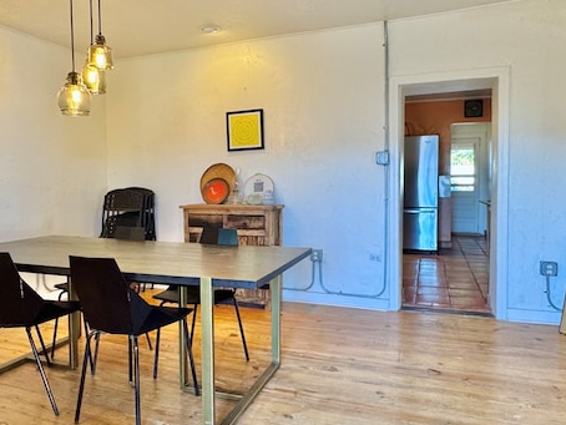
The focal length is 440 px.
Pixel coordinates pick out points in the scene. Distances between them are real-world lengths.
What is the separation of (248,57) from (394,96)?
1495 mm

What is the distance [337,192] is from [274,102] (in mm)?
1079

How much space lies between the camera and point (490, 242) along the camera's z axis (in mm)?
4278

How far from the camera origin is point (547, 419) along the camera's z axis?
87.5 inches

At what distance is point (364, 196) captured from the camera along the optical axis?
411 centimetres

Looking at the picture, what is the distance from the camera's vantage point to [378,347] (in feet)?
10.5

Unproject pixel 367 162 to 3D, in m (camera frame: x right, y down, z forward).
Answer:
(0.77, -0.46, 4.07)

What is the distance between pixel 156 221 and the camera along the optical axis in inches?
194

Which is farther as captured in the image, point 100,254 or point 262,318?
point 262,318

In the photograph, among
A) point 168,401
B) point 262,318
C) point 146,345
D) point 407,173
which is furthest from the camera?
point 407,173

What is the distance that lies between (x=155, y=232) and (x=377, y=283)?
248 cm

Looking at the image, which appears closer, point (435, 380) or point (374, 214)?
point (435, 380)

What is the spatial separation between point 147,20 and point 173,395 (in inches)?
118

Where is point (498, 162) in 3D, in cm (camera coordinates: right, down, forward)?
(182, -42, 378)

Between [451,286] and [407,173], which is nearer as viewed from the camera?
[451,286]

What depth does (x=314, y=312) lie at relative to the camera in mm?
4041

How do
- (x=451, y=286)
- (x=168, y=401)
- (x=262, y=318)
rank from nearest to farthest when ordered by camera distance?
(x=168, y=401) → (x=262, y=318) → (x=451, y=286)

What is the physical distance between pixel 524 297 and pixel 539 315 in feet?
0.59

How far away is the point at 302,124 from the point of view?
14.0 ft

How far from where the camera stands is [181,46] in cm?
450

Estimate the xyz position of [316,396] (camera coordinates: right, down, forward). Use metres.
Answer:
(0.18, 1.01, 2.45)

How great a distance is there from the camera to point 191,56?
4617 millimetres

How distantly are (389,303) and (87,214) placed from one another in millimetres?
3308
